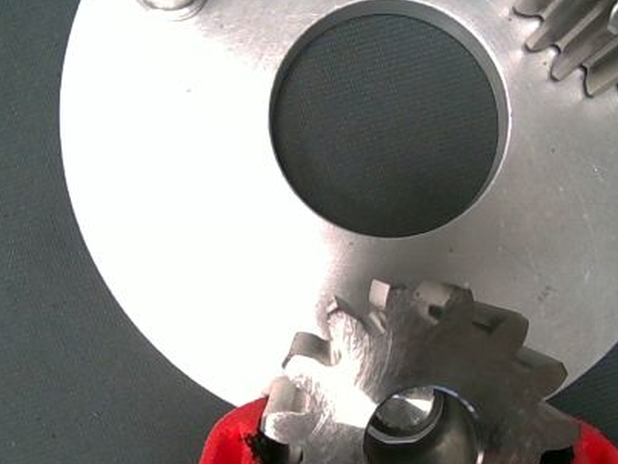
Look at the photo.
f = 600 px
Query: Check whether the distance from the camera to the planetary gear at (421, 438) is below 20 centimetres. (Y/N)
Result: Y
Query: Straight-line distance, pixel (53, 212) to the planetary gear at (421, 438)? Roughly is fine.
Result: 9 centimetres
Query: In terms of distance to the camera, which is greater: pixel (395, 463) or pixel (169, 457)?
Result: pixel (169, 457)
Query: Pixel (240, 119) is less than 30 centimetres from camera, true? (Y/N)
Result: Y
